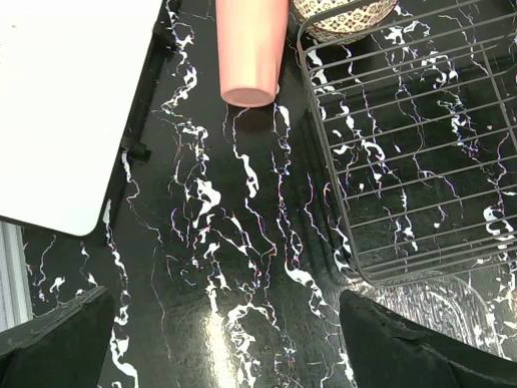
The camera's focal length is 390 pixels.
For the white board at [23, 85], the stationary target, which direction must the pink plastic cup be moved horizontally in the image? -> left
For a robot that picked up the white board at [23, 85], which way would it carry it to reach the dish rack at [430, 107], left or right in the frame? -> right
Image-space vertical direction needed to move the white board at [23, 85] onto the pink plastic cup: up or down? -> up
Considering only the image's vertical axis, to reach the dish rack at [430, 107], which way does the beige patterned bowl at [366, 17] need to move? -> down
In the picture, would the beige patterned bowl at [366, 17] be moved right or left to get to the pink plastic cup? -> left
